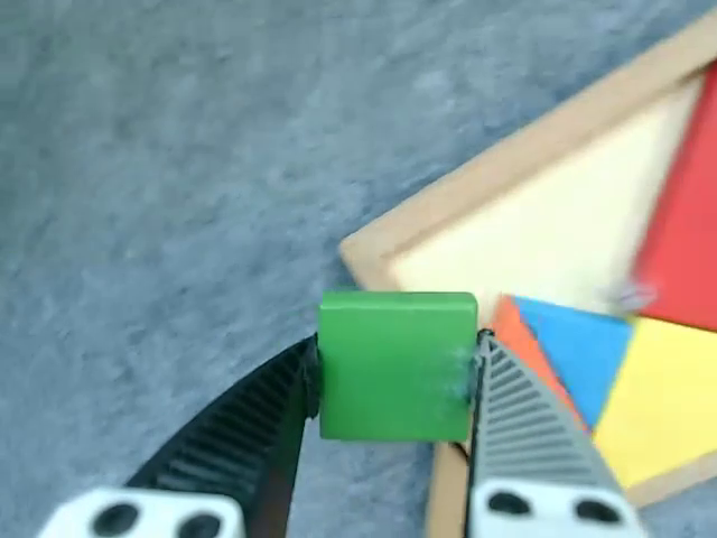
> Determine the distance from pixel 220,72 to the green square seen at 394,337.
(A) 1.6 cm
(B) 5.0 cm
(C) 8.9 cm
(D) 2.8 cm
C
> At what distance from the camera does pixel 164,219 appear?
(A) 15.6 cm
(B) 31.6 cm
A
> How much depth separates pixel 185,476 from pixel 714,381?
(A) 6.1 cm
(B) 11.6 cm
A
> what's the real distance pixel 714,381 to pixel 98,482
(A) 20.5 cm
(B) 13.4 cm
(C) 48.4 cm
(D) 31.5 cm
A
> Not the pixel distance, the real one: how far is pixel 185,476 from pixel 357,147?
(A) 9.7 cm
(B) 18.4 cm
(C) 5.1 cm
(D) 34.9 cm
A
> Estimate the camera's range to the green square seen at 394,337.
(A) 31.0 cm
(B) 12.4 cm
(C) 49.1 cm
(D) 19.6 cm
B
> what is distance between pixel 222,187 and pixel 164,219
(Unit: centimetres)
2.2 cm
